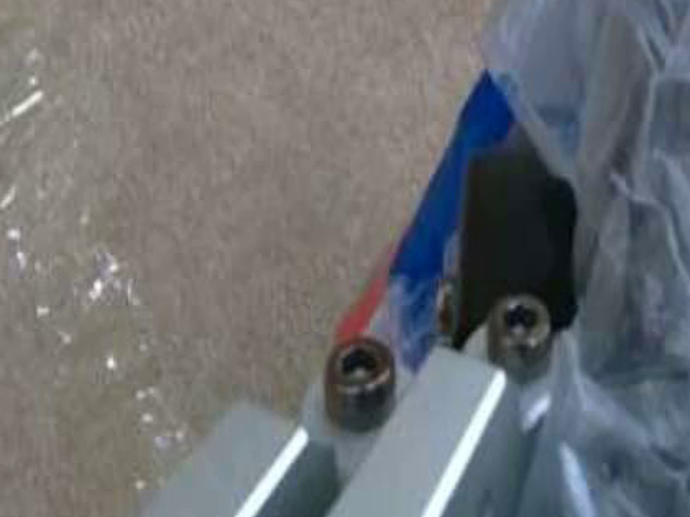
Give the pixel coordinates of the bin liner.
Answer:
(689, 36)

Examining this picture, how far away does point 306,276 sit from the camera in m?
0.45

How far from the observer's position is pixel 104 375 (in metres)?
0.42

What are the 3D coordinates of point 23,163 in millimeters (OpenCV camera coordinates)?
(-158, -38, 444)

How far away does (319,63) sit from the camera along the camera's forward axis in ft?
1.60

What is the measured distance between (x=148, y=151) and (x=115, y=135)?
0.058ft

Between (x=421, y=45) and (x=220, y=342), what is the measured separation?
0.604 feet

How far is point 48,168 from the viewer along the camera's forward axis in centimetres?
44.4

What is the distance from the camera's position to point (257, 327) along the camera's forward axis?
1.423 ft

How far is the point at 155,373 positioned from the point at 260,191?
8.9 cm

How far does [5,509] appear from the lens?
1.294ft

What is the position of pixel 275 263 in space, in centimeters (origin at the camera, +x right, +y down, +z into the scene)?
(-3.5, 0.1, 44.6)

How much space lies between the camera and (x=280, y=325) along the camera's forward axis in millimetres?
435

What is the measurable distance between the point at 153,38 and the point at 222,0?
43 millimetres

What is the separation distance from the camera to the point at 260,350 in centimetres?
43.0
